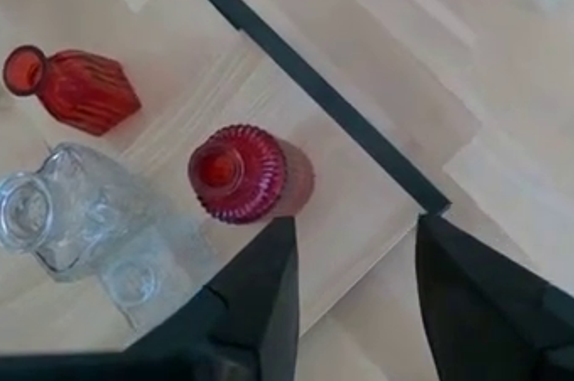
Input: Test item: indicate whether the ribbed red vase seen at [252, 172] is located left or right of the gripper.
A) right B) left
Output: B
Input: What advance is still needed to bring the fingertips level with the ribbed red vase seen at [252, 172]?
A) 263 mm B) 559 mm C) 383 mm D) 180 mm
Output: D
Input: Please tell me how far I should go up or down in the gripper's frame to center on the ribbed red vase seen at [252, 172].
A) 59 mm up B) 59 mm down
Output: B
